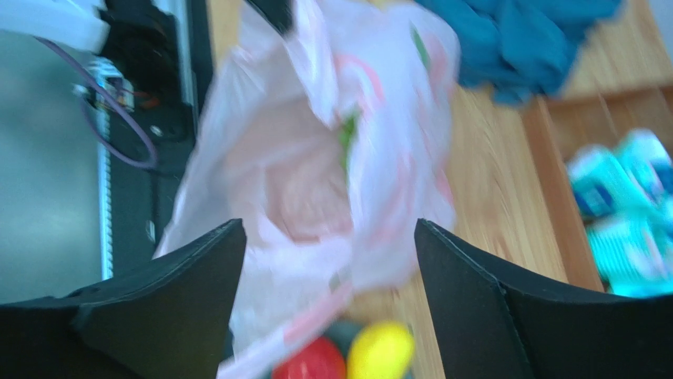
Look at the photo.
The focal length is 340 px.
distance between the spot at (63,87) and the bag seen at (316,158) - 38.1cm
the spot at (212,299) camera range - 10.8cm
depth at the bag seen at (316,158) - 47.3cm
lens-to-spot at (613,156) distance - 41.7cm
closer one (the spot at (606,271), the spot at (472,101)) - the spot at (606,271)
